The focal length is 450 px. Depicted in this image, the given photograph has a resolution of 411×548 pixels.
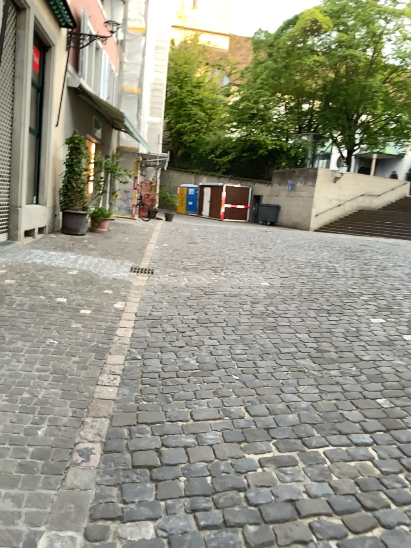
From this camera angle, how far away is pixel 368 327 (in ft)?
15.8

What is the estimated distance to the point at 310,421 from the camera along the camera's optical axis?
286 cm

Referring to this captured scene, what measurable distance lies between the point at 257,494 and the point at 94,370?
1648 millimetres

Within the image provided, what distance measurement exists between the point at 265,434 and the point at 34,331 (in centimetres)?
227

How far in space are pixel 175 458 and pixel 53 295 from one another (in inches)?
120

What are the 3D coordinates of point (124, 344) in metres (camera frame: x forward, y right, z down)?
(3.94, -0.71, 0.63)

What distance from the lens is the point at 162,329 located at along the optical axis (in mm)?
4438

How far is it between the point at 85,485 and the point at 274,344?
2365 millimetres

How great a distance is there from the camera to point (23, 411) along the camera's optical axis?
2725mm

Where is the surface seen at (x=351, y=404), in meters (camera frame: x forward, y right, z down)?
(3.10, 0.99, 0.90)

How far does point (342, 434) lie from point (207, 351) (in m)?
1.50

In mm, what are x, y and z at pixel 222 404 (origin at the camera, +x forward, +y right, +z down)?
(3035, 108, 882)

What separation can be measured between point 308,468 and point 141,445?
915 millimetres

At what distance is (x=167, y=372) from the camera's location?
11.4 ft

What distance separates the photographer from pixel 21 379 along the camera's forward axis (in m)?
3.10

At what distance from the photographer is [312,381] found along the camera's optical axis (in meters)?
3.44

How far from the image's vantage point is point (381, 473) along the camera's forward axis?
238cm

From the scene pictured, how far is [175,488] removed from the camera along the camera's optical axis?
2.22 meters
